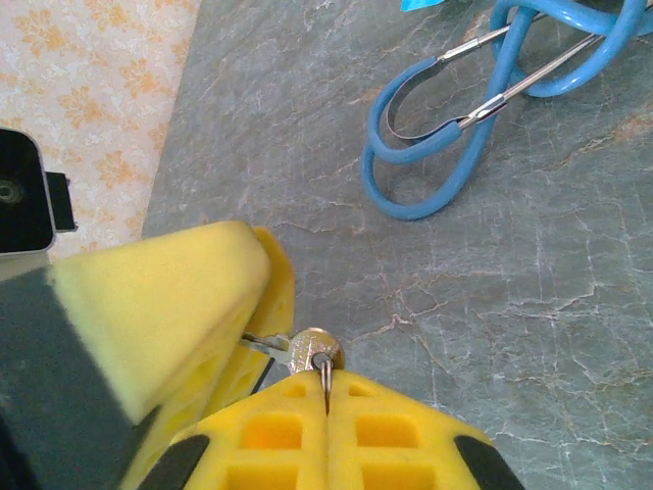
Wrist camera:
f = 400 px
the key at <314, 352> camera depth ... 9.3 centimeters.
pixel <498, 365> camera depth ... 19.6 centimeters.
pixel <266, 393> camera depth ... 7.9 centimeters.
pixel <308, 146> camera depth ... 33.2 centimeters.
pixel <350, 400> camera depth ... 7.6 centimeters.
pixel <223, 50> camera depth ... 48.1 centimeters.
